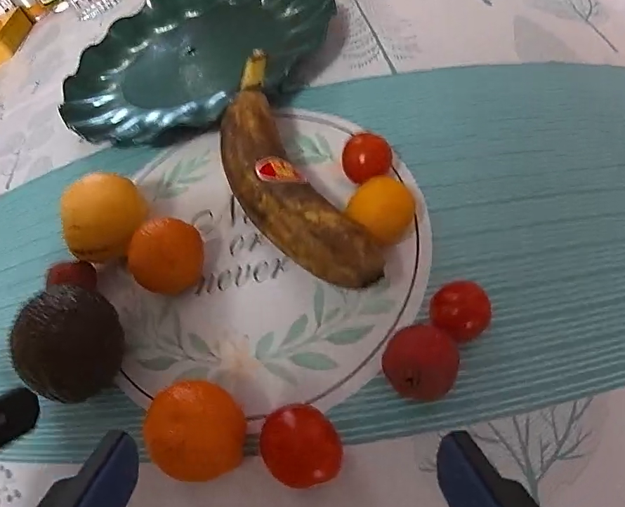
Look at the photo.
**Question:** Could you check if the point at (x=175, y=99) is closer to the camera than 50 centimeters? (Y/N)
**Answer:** Y.

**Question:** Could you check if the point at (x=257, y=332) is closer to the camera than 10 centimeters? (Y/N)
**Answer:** N.

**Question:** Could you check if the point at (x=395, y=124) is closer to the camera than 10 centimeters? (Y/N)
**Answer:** N.

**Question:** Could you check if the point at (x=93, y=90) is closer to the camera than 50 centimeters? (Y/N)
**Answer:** Y.

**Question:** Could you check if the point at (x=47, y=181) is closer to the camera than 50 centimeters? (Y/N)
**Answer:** Y.

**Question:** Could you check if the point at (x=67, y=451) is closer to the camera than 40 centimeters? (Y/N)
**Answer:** Y.

